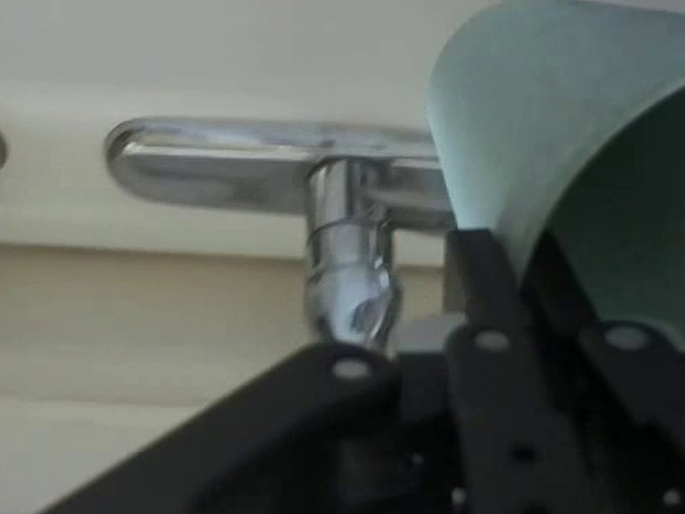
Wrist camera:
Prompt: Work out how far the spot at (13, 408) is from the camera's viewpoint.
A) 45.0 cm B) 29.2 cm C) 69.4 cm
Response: C

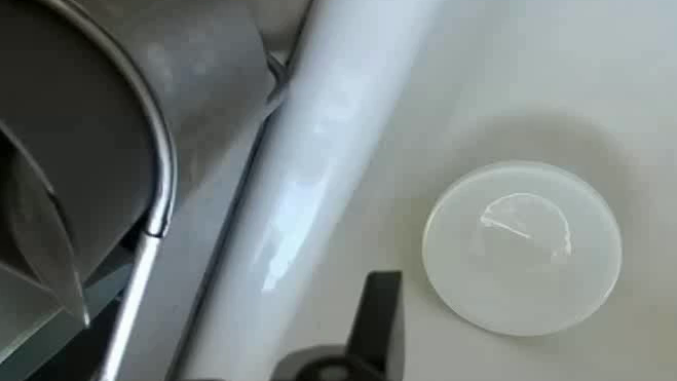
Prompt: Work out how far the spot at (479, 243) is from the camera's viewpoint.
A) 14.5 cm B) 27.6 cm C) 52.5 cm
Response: C

